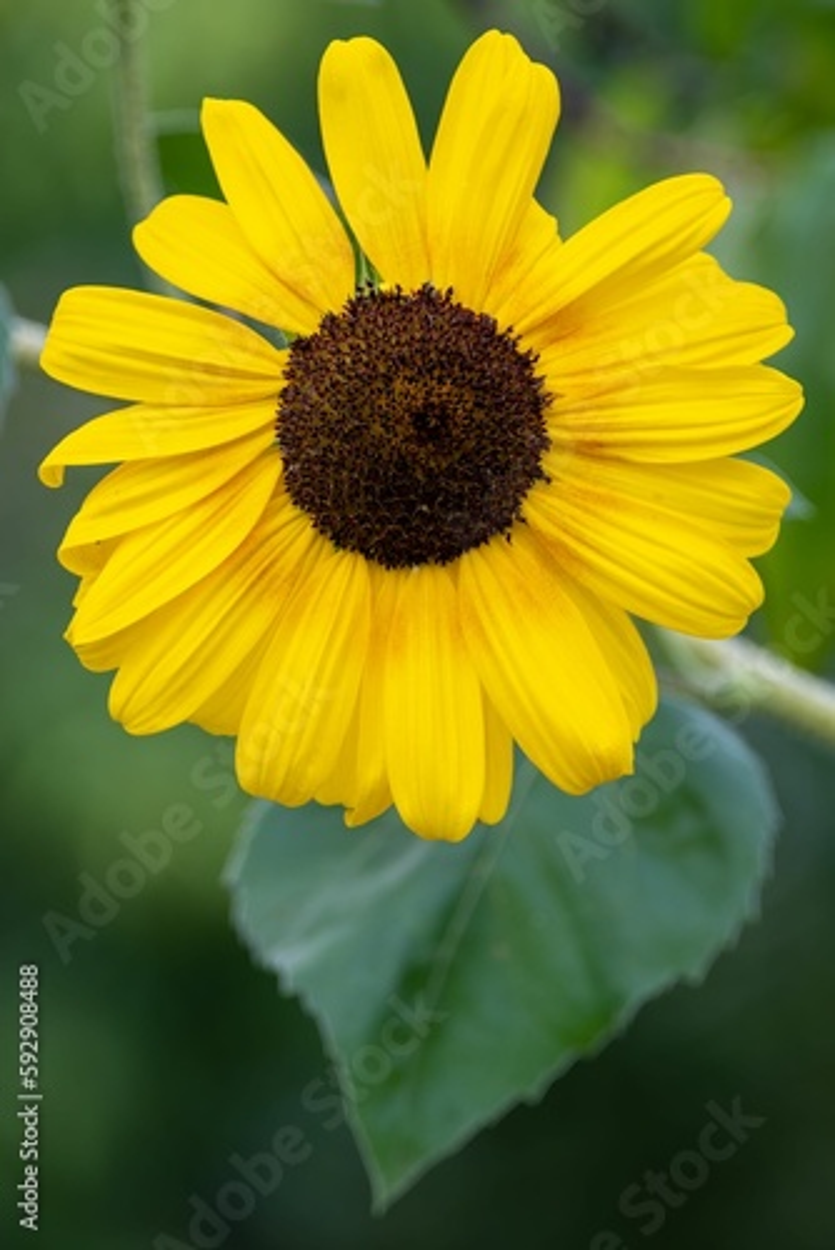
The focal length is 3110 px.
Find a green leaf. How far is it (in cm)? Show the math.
Pixel: (503, 933)
Edges: (318, 1018), (773, 803)
Size in the image = sqrt((773 - 318)**2 + (1018 - 803)**2) = 503 px
True size ~ 7.5 cm
Depth = focal length * true size / size in the image = 3110 * 7.5 / 503 = 46.4 cm
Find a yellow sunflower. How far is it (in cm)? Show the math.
Pixel: (416, 453)
Edges: (243, 783), (558, 101)
Size in the image = sqrt((558 - 243)**2 + (783 - 101)**2) = 751 px
True size ~ 9.4 cm
Depth = focal length * true size / size in the image = 3110 * 9.4 / 751 = 38.9 cm
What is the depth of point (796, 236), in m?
0.52
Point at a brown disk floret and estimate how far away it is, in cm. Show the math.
Pixel: (411, 426)
Edges: (371, 288), (446, 561)
Size in the image = sqrt((446 - 371)**2 + (561 - 288)**2) = 283 px
True size ~ 3.6 cm
Depth = focal length * true size / size in the image = 3110 * 3.6 / 283 = 39.6 cm
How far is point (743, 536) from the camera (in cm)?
38.0
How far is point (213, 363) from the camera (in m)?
0.39
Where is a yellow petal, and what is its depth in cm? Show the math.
Pixel: (486, 163)
Edges: (458, 298), (511, 38)
Size in the image = sqrt((511 - 458)**2 + (298 - 38)**2) = 265 px
True size ~ 3.2 cm
Depth = focal length * true size / size in the image = 3110 * 3.2 / 265 = 37.6 cm
